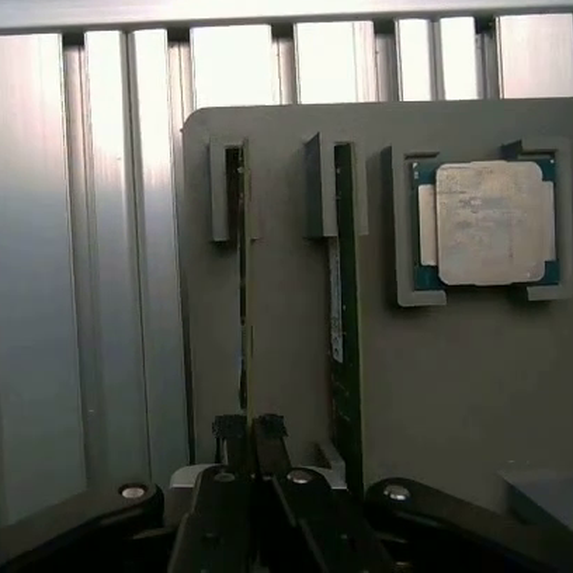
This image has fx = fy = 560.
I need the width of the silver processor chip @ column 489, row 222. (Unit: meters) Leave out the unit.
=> 0.049
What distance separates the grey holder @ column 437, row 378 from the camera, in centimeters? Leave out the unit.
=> 20.6
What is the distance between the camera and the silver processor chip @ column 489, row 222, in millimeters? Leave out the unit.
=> 193
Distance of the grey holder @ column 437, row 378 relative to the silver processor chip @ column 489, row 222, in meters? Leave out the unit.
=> 0.061
